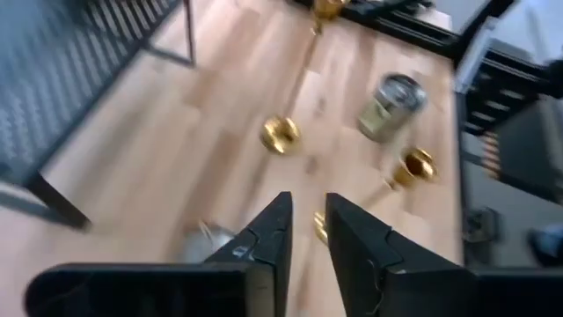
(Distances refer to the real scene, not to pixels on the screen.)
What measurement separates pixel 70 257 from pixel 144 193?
0.106m

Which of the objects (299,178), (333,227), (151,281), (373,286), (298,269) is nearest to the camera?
(151,281)

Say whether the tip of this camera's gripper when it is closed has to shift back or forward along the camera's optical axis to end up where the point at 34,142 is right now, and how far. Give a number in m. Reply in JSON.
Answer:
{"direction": "forward", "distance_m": 0.140}

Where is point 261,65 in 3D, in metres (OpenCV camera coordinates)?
(-0.044, -0.188, 0.563)

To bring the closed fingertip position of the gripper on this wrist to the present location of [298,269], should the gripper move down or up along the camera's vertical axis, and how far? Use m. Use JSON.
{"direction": "down", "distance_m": 0.124}

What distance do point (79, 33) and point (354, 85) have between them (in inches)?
18.44

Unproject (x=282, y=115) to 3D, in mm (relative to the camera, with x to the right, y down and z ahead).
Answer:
(-2, -78, 496)

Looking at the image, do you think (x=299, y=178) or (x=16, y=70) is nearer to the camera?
(x=16, y=70)

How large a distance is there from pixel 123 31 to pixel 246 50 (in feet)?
0.906

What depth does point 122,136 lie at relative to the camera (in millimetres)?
413

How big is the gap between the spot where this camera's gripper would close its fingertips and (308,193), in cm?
32.6

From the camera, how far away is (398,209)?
0.454 meters

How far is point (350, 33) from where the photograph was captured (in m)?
0.682

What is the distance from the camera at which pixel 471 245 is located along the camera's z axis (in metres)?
0.420

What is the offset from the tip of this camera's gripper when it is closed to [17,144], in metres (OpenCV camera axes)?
(-0.241, -0.033, 0.135)

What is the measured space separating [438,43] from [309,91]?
1.336ft

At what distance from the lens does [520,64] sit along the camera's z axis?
74.3 cm

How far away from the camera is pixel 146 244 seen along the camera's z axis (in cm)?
35.2

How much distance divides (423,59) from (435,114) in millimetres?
174

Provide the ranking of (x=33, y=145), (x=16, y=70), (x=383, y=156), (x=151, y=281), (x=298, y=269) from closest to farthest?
(x=151, y=281) → (x=33, y=145) → (x=16, y=70) → (x=298, y=269) → (x=383, y=156)

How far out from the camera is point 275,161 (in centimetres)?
44.8

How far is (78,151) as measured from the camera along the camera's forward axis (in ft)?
1.277

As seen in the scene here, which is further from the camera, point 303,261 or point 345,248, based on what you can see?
point 303,261

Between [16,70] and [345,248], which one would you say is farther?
[16,70]

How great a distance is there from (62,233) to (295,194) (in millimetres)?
299

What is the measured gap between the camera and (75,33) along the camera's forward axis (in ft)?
1.039

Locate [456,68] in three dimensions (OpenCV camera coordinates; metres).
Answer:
(0.429, -0.229, 0.700)
